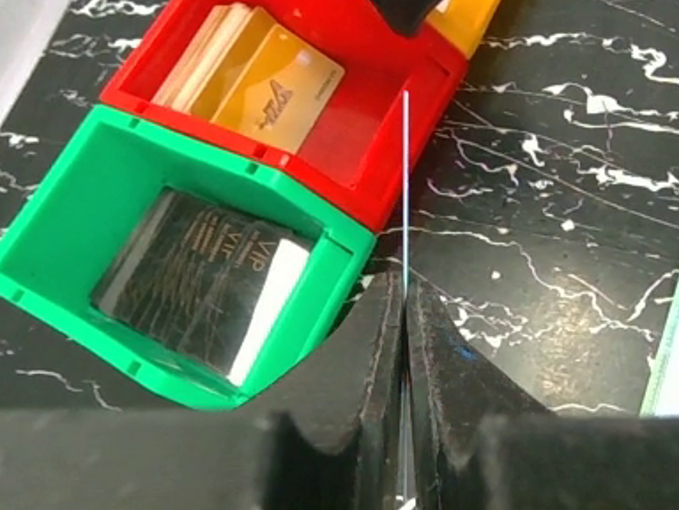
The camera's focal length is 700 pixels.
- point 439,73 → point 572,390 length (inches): 7.4
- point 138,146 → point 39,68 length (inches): 8.5
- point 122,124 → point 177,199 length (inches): 2.7
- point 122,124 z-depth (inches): 16.0
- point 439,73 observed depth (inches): 15.4
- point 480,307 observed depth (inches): 14.7
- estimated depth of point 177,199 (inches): 18.1
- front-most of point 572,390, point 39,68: point 572,390
